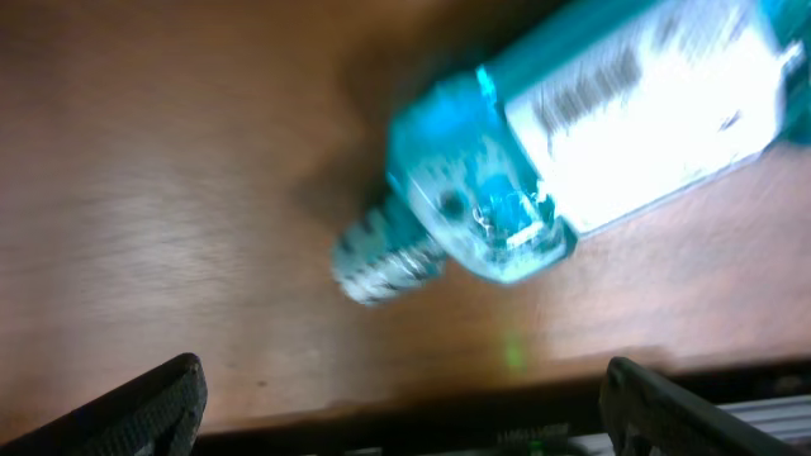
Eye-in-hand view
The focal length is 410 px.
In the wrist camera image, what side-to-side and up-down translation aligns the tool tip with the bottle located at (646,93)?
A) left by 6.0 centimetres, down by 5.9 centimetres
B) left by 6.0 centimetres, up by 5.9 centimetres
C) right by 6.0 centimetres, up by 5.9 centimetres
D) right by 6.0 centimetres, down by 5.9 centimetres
C
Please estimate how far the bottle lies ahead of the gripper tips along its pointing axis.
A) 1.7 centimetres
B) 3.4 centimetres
B
